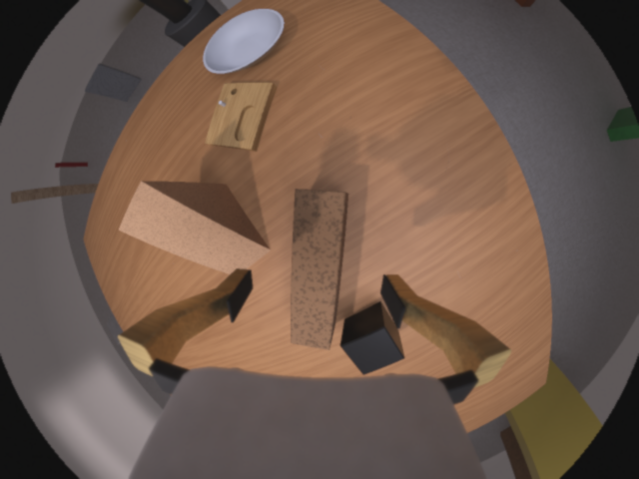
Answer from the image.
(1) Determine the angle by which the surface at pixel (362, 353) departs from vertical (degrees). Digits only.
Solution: 90
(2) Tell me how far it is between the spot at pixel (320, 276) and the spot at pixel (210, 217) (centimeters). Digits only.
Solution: 9.8
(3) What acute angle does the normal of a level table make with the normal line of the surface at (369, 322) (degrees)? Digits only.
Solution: 90
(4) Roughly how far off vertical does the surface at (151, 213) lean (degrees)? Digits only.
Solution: 39
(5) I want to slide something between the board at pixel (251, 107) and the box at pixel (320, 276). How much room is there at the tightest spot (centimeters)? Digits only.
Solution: 6.8
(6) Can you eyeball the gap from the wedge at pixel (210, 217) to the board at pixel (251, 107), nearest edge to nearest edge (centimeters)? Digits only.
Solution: 3.9
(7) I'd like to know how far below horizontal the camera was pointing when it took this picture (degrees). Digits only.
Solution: 75
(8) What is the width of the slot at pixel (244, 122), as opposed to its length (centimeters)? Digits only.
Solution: 1.7
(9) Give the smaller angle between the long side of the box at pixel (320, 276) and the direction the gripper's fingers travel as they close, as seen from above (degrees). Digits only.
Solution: 88
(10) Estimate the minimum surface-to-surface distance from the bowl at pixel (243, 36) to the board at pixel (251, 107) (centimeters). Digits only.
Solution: 1.2
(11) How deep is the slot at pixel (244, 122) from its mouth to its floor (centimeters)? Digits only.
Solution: 0.6
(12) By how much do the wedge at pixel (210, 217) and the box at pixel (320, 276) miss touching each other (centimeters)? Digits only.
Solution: 3.6
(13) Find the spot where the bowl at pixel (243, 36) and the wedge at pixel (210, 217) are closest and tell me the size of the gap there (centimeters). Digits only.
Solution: 11.9
